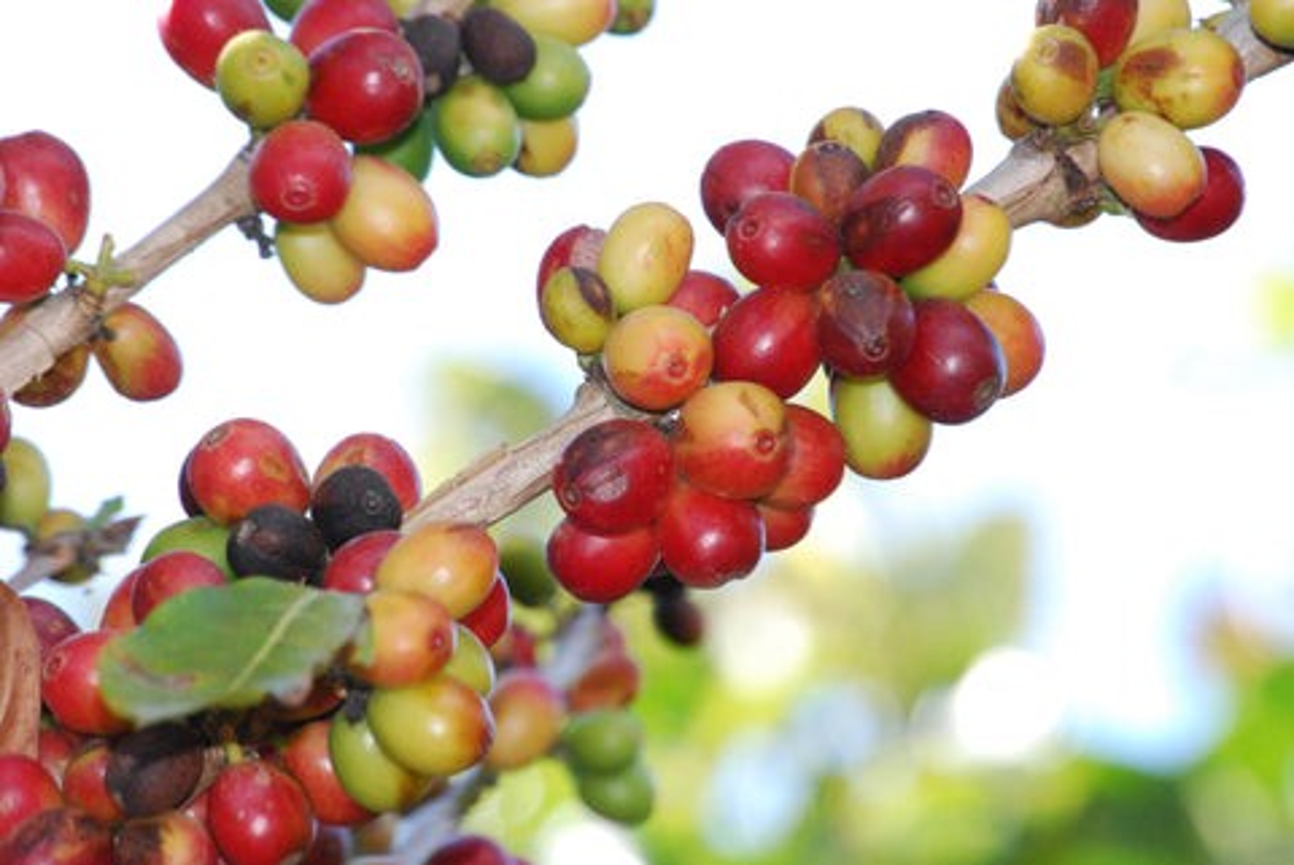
Which is further into the scene, the coffee cherry at column 1182, row 76 or the green leaf at column 227, row 648? Use a full sentence. Answer: In this photo, of the coffee cherry at column 1182, row 76 and the green leaf at column 227, row 648, the more distant one is the coffee cherry.
Depth reading at the ripe red berry at column 950, row 365? (Unit: inches) Use a full sentence. Answer: The ripe red berry at column 950, row 365 has a depth from the camera of 10.5 in.
Is the cluster of coffee cherries at column 761, row 346 out past 8.2 in from the camera? Answer: Yep.
Quick one: depth of pixel column 1076, row 36? (Unit: inches) Use a full sentence. Answer: The scene depth at pixel column 1076, row 36 is 11.0 in.
